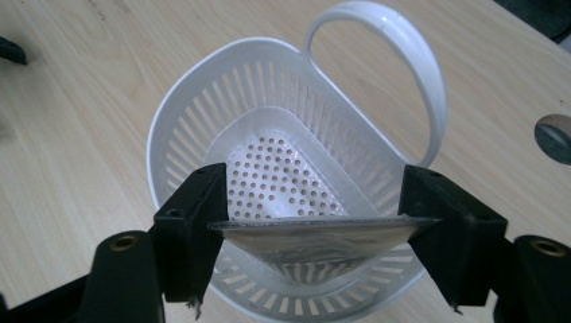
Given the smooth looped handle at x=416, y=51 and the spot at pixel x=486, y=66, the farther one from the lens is the spot at pixel x=486, y=66.
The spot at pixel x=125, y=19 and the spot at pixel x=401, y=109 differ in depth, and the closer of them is the spot at pixel x=401, y=109.
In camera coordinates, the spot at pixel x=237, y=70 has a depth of 7.6in.
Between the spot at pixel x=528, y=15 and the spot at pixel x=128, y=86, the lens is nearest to the spot at pixel x=128, y=86.
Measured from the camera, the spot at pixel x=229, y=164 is 10.0in away.
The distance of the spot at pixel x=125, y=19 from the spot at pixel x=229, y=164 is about 8.4in.
